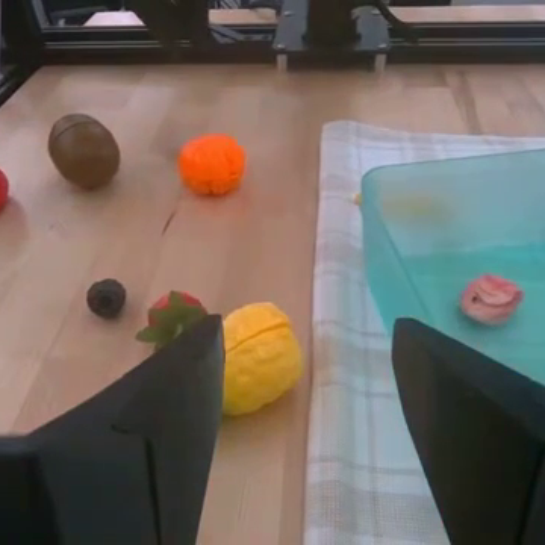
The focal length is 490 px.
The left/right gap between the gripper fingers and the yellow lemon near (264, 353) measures 0.9 centimeters to the left.
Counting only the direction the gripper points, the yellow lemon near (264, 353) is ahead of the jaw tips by 10.7 centimeters.
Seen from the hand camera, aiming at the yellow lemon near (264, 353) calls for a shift down.
